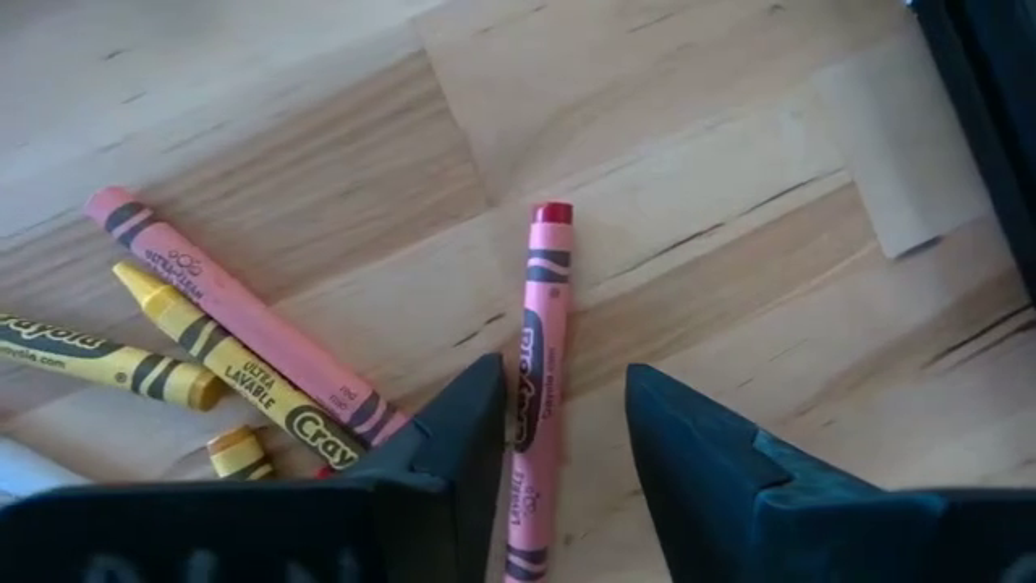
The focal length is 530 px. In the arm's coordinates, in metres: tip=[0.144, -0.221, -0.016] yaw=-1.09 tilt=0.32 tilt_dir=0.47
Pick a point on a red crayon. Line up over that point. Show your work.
Red crayon: at (534, 347)
Going straight down, the gripper lands at: (577, 380)
Error right in the picture ≈ -0.010 m
Error up in the picture ≈ 0.007 m
Picture right, in the arm's axes = (cos(yaw), sin(yaw)) = (cos(-1.09), sin(-1.09)) = (0.462, -0.887)
Picture up, in the arm's axes = (-sin(yaw), cos(yaw)) = (0.887, 0.462)
Move = error right * picture right + error up * picture up = -0.010 * (0.462, -0.887) + 0.007 * (0.887, 0.462) = (0.002, 0.012) m
Goal = tip + move = (0.144, -0.221) + (0.002, 0.012) = (0.146, -0.209) m
Distance to move = sqrt(0.002^2 + 0.012^2) = 0.012 m
Lined up to begin with (within 0.02 m)? 0.012 < 0.02, so yes
